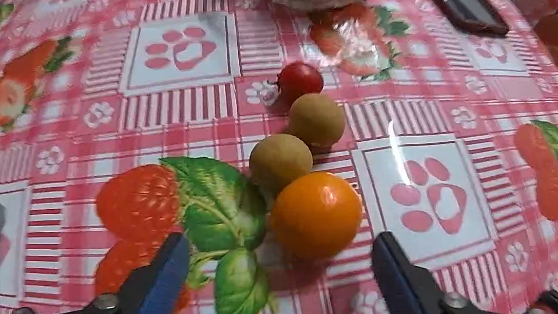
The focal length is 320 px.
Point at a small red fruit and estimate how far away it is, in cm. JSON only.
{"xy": [297, 80], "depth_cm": 15.7}
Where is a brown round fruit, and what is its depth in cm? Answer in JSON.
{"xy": [314, 117], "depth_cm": 14.0}
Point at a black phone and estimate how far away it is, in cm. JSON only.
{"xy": [468, 11], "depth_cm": 22.5}
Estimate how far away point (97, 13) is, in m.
0.207
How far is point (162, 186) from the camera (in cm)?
14.2
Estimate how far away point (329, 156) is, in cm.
15.5
